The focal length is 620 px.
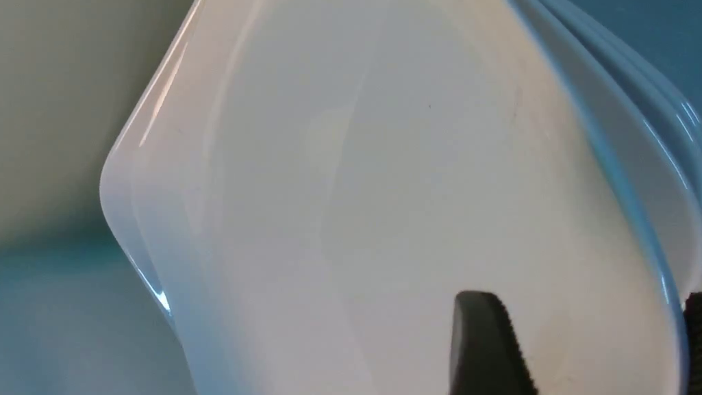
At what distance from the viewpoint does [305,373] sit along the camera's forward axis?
27.9 centimetres

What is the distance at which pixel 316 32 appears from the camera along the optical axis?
26.0 cm

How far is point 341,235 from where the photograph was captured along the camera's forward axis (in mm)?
268

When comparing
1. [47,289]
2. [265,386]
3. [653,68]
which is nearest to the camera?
[653,68]

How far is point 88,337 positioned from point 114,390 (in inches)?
1.42

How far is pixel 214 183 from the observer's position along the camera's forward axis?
0.993 feet

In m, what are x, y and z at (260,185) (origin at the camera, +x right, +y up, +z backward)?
(-0.042, 0.006, -0.289)

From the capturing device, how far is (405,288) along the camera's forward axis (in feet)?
0.819

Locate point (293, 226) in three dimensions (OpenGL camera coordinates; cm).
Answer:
(-2.6, -1.3, -28.1)

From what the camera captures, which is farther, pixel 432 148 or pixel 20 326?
pixel 20 326

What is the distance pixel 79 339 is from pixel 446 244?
0.673 feet

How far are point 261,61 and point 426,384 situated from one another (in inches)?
6.12

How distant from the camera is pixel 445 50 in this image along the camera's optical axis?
228 millimetres

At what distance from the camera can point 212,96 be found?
29.6cm

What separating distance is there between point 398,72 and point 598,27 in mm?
74

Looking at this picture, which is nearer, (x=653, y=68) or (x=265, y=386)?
(x=653, y=68)

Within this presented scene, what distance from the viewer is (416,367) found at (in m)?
0.246

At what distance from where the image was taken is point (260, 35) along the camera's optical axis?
0.274 m

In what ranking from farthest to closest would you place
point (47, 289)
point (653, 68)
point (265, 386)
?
point (47, 289) → point (265, 386) → point (653, 68)

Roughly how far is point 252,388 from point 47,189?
159 millimetres

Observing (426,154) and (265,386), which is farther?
(265,386)

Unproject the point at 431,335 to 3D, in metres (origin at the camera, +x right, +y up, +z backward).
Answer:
(0.031, -0.054, -0.241)

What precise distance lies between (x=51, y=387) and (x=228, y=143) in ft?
0.470
